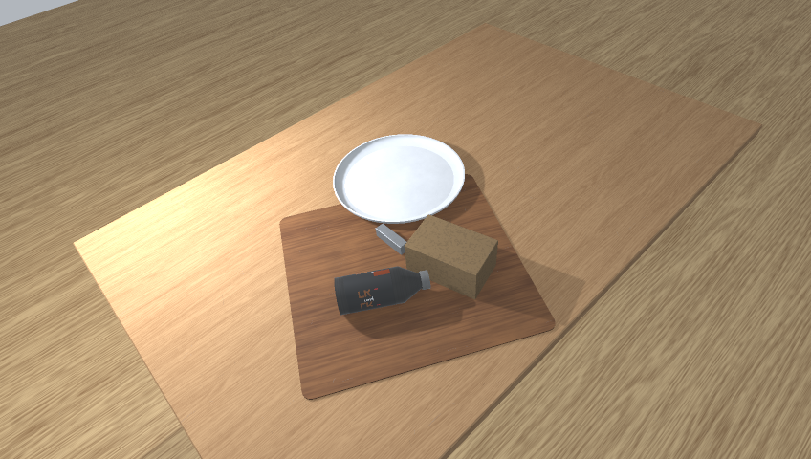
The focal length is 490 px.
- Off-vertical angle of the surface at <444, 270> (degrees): 0 deg
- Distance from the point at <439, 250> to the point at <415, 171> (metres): 0.274 m
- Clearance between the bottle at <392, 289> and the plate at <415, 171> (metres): 0.119 m
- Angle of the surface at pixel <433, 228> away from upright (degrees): 90 deg
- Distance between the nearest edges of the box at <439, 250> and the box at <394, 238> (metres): 0.021 m
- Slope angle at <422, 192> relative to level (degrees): 0 deg
